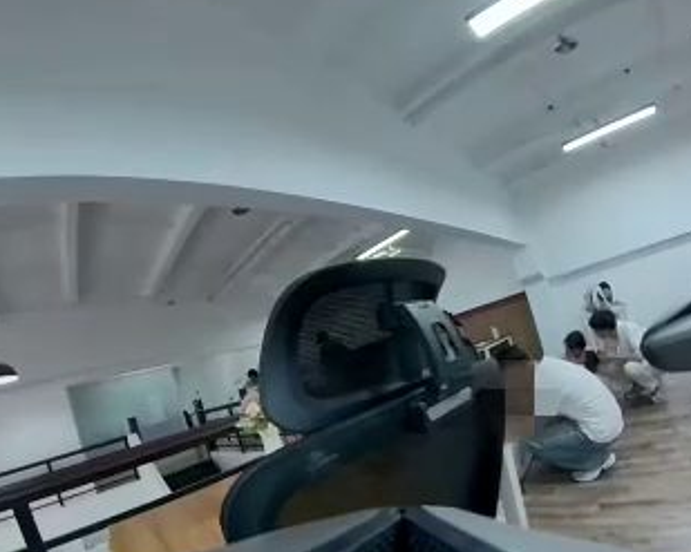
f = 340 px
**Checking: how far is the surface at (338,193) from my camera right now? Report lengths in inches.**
Around 91.4 inches.

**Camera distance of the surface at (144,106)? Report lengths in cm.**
That's 152.0 centimeters.

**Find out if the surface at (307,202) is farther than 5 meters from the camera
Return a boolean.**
false

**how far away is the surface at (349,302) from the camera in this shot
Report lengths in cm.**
The camera is 39.0 centimeters from the surface at (349,302).

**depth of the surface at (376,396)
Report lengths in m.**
It's about 0.359 meters away.

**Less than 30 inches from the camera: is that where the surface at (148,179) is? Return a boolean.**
false

